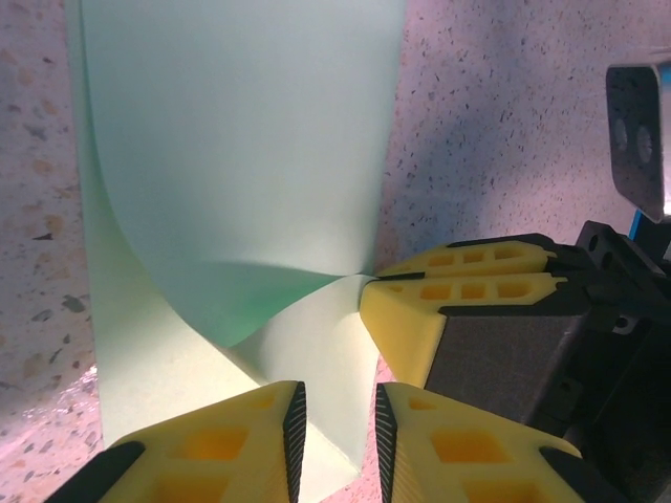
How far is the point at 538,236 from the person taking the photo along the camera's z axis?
155 millimetres

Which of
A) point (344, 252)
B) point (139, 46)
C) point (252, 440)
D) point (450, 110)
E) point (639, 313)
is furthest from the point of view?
point (450, 110)

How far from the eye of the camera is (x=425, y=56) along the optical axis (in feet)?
0.490

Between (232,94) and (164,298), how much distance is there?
0.054 meters

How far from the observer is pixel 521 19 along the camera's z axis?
0.190 metres

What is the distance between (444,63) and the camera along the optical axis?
158mm

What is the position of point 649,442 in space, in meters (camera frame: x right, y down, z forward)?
(0.080, 0.049, 0.103)

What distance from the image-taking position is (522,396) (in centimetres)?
12.0

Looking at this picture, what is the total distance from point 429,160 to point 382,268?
0.159ft

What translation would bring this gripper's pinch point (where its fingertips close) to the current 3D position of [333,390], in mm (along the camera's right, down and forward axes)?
(-2, 21, 69)

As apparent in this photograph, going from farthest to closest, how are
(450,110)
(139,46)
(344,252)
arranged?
(450,110)
(344,252)
(139,46)

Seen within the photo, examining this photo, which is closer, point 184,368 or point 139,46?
point 139,46

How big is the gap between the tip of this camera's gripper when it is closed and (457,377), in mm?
48

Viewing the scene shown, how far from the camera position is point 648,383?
112 mm

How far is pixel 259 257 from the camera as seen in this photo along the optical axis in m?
0.121

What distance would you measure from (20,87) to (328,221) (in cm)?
8.6

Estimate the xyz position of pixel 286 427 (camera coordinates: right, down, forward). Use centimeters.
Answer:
(-0.8, 3.0, 6.9)

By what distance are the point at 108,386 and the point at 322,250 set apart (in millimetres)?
73

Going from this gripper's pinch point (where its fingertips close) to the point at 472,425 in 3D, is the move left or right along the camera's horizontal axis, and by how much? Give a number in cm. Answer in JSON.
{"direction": "right", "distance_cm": 2.2}

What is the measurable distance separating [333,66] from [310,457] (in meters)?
0.143

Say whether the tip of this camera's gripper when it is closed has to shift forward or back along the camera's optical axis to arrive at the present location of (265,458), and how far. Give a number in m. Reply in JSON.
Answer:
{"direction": "back", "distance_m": 0.033}

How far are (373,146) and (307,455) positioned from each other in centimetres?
12.1

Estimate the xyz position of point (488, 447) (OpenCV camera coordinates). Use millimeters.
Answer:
(25, 32, 65)

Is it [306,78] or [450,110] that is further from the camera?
[450,110]

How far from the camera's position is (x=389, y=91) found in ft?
0.463

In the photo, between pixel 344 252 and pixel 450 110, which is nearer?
pixel 344 252

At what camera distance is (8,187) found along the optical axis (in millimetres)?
76
